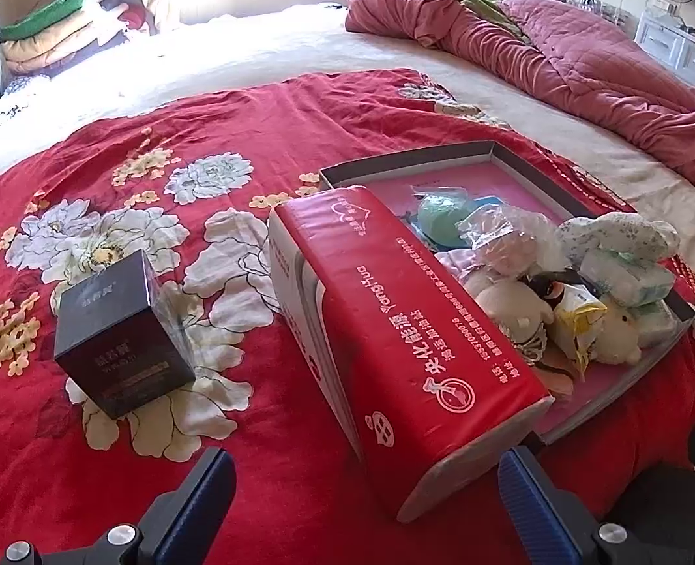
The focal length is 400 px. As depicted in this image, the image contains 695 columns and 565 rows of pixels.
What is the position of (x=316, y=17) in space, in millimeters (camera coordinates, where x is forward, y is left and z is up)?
(1324, 134, 1048)

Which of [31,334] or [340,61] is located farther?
[340,61]

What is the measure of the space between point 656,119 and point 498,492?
73.9 cm

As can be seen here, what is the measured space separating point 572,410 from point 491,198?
9.12 inches

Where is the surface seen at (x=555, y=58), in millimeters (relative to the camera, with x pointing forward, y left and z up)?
(703, -441, 519)

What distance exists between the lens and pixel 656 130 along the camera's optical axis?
0.54 m

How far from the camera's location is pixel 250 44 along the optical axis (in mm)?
993

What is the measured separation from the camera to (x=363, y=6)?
0.99m

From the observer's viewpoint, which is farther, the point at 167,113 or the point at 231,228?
the point at 167,113

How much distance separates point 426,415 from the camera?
14.4cm

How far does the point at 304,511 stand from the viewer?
0.626 ft

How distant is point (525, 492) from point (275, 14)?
6.096 feet

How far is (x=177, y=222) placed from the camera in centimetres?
37.3

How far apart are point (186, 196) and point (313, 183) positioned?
14.0 centimetres

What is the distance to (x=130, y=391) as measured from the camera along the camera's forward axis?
23.3cm

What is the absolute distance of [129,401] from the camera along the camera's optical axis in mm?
236

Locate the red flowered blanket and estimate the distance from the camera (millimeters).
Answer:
(49,475), 195 millimeters

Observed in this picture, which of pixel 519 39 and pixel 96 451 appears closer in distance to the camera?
pixel 96 451
